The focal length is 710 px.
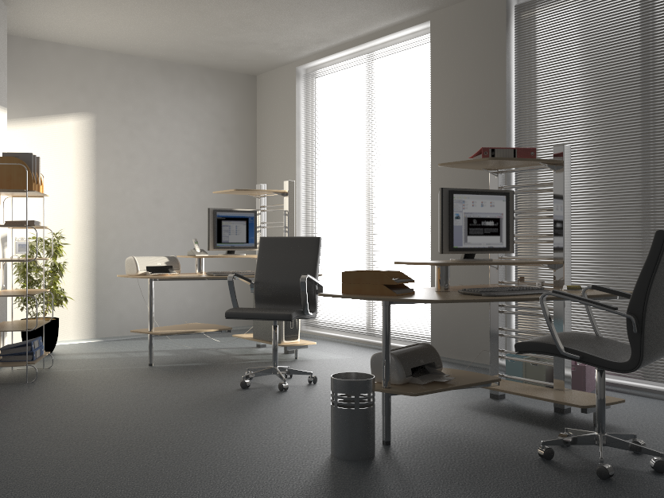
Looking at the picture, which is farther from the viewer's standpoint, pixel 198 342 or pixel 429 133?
pixel 198 342

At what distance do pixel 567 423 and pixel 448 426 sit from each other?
664mm

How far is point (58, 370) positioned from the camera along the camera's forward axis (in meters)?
5.47

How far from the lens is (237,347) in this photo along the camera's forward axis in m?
6.75

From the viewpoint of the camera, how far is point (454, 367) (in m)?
5.72

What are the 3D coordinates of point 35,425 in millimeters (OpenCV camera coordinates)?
(-1624, 964, 3807)

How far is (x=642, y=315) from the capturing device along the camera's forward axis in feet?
9.66

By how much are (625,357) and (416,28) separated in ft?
13.4

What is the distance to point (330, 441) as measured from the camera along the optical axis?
354 centimetres

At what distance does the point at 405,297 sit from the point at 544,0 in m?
3.07

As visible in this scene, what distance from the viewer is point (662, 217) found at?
15.3 ft

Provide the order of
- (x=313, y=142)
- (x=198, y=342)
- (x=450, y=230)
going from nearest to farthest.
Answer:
(x=450, y=230) → (x=198, y=342) → (x=313, y=142)

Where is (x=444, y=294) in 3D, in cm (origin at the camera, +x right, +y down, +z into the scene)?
(57, 23, 360)

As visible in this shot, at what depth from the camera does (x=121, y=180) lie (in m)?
7.29

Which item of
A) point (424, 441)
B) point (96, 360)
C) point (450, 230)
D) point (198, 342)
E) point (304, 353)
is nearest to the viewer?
point (424, 441)

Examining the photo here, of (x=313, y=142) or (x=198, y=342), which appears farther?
(x=313, y=142)

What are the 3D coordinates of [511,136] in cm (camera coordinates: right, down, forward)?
(140, -88, 556)

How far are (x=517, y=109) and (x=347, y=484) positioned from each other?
358cm

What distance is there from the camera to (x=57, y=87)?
6.88m

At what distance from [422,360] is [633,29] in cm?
278

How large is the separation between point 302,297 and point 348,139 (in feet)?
8.99

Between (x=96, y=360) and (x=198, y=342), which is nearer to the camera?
(x=96, y=360)

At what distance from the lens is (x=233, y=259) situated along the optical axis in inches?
320
